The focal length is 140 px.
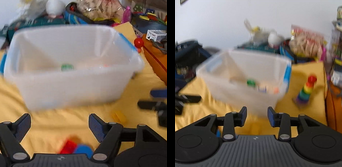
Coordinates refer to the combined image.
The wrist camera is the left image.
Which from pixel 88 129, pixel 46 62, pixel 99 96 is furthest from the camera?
pixel 46 62

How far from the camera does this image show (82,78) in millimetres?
242

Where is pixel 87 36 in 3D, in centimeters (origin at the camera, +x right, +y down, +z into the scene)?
(1.3, -12.7, 35.3)

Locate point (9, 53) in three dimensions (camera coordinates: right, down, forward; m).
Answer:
(-0.138, -0.059, 0.223)

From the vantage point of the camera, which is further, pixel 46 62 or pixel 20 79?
pixel 46 62

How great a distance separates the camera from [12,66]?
20.6cm

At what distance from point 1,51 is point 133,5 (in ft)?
2.012

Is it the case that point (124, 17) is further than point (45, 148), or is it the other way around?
point (124, 17)

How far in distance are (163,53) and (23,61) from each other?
1.489ft

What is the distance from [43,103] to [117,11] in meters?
0.508

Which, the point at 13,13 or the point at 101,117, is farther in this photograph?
the point at 13,13

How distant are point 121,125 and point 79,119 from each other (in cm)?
20.6

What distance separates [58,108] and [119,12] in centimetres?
49.1

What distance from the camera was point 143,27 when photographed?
58.2 centimetres

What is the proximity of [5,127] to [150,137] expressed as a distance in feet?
0.330

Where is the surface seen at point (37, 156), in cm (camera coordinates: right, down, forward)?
(-2.1, 3.6, 5.7)

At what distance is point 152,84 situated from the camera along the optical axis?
398 millimetres

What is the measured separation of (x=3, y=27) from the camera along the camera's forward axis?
61.9 centimetres

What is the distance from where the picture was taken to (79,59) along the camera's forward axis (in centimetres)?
40.1

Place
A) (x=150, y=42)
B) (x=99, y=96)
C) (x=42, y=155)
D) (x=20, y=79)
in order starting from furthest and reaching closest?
(x=150, y=42), (x=99, y=96), (x=20, y=79), (x=42, y=155)

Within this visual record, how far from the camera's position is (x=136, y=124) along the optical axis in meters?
0.291

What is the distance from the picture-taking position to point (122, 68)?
23.5 cm

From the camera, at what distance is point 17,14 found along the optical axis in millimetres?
496
